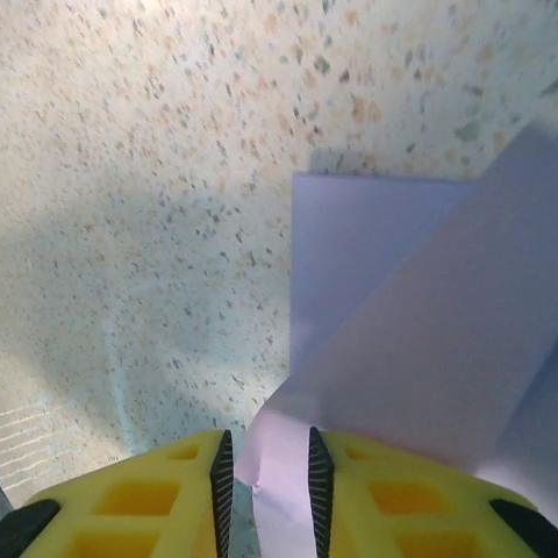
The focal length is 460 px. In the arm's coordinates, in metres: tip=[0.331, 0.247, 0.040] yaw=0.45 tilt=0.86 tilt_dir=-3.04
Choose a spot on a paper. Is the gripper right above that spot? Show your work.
Paper: pixel (423, 371)
Going straight down, the gripper lands at: (350, 411)
Error right in the picture ≈ 0.017 m
Error up in the picture ≈ 0.015 m
Picture right, in the arm's axes = (cos(yaw), sin(yaw)) = (cos(0.45), sin(0.45)) = (0.900, 0.435)
Picture up, in the arm's axes = (-sin(yaw), cos(yaw)) = (-0.435, 0.900)
Move = error right · picture right + error up · picture up = 0.017 · (0.900, 0.435) + 0.015 · (-0.435, 0.900) = (0.009, 0.021) m
New position = tip + move = (0.331, 0.247) + (0.009, 0.021) = (0.340, 0.268) m
Distance to move = √(0.009² + 0.021²) = 0.023 m
Lined up (within 0.02 m)? 0.023 ≥ 0.02, so no
